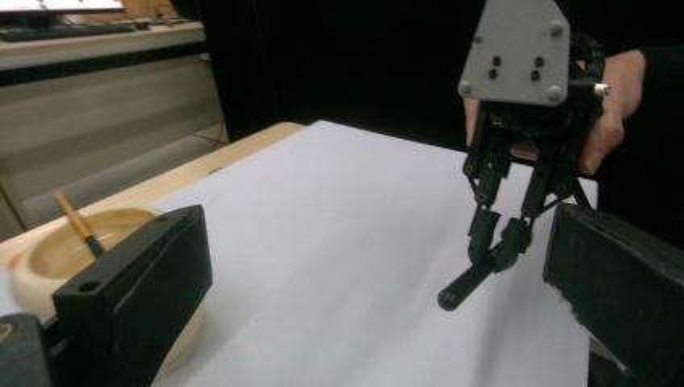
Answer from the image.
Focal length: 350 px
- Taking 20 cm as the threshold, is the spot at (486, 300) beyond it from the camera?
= Yes
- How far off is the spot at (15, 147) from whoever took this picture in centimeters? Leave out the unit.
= 117.9
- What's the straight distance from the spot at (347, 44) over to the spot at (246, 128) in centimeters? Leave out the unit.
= 61.4
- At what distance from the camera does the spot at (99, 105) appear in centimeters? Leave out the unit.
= 137.3
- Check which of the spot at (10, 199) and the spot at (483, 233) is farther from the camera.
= spot at (10, 199)
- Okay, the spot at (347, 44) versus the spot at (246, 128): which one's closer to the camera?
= spot at (347, 44)
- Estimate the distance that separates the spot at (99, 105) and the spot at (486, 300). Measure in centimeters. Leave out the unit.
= 158.1
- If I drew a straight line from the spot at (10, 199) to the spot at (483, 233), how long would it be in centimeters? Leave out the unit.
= 158.0
